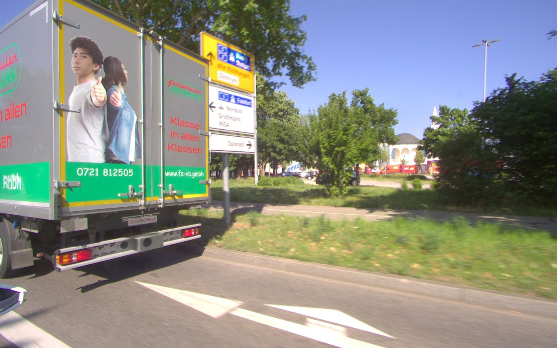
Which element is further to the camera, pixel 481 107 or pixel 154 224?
pixel 481 107

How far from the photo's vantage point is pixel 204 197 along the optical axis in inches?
199

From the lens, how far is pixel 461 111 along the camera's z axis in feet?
97.8

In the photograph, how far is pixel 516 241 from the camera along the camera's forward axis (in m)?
5.31

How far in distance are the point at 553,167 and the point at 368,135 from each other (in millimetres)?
6685

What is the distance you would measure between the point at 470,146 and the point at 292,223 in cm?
819

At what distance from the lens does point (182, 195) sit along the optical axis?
4.64 m

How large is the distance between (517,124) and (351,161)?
21.6 feet

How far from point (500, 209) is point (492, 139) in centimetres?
380

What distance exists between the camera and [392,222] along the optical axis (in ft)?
24.6

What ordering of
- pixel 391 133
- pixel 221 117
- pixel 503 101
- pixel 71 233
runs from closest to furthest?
pixel 71 233, pixel 221 117, pixel 503 101, pixel 391 133

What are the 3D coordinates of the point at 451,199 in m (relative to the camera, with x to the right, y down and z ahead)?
(8.02, 0.90, 13.21)

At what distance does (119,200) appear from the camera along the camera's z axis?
3.70 meters

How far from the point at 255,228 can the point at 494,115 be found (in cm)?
949

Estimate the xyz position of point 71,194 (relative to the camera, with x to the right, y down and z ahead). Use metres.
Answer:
(-2.36, 0.17, 3.25)

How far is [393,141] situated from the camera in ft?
70.1

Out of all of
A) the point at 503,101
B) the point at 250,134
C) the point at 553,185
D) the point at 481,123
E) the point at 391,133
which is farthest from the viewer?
the point at 391,133

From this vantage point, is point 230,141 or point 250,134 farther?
point 250,134

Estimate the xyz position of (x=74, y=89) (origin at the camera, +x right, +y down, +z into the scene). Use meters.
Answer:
(-2.34, -0.99, 3.26)

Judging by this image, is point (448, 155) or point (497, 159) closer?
point (497, 159)

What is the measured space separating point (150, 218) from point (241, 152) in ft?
13.7

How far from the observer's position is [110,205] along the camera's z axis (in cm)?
364

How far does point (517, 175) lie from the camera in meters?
10.5
